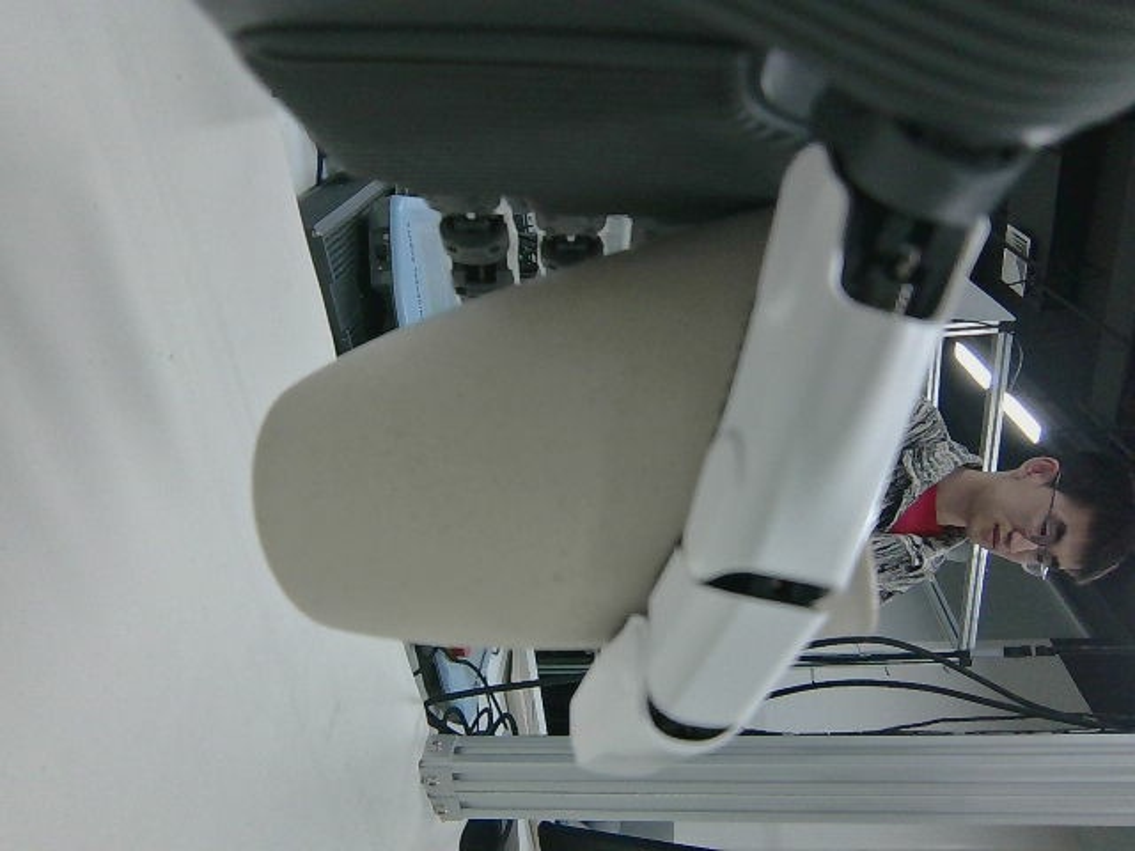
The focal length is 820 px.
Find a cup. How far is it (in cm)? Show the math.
Position in the image: (497, 470)
Endpoints: (489, 296), (601, 642)
Span in the image = √((601 - 489)² + (642 - 296)²) = 364 px
Real span ≈ 5.3 cm
Distance = focal length · real span / span in the image = 820 · 5.3 / 364 = 11.9 cm
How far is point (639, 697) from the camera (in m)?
0.107
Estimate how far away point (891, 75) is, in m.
0.060
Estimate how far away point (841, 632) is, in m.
0.117
